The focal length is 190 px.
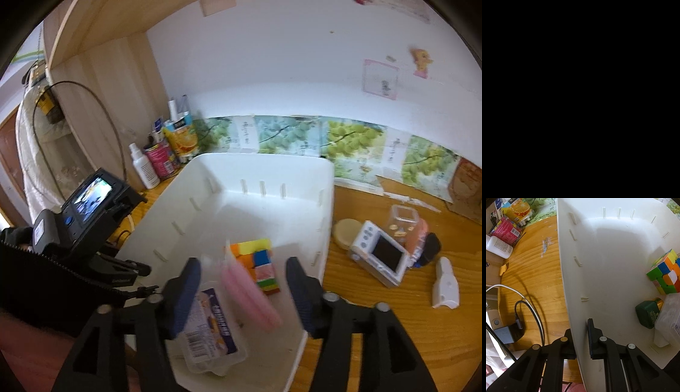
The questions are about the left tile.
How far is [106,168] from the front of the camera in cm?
35.7

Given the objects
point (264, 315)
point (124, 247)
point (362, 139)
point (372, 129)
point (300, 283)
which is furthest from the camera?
point (362, 139)

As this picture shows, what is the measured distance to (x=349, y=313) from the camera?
0.199 ft

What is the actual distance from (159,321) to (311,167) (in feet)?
0.88

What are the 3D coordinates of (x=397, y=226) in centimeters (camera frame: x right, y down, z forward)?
(21.3, 1.8, 19.3)

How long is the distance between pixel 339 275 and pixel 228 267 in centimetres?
14.8

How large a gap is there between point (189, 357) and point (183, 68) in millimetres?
579

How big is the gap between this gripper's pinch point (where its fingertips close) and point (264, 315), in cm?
8.2

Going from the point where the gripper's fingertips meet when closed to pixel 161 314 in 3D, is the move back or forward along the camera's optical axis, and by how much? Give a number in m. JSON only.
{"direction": "back", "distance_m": 0.063}

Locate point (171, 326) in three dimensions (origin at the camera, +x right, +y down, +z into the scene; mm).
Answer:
(-29, 45, 60)

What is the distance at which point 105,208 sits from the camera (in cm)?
12.8

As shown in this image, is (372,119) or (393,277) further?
(372,119)

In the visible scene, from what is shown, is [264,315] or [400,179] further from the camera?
[400,179]

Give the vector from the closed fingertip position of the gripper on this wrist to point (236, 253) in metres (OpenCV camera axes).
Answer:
(-0.009, 0.010, 0.079)

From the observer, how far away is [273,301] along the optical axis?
214 millimetres

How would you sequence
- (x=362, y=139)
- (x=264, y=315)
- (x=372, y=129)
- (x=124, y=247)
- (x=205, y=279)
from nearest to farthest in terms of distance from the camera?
(x=264, y=315) → (x=124, y=247) → (x=205, y=279) → (x=372, y=129) → (x=362, y=139)

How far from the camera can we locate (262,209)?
32.4cm

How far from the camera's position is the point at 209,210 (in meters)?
0.35

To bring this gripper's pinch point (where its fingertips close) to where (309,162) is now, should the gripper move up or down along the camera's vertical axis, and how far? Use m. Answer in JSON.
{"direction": "up", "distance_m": 0.112}

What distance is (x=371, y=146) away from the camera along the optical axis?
318 mm

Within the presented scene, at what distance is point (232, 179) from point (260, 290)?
0.22 metres

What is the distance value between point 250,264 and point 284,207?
15.2 cm

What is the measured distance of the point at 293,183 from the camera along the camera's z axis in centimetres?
30.1

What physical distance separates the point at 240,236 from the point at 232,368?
0.651 ft

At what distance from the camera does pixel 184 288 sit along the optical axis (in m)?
0.08

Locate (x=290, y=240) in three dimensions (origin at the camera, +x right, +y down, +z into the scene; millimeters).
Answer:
(70, 42, 270)

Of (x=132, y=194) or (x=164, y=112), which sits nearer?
(x=132, y=194)
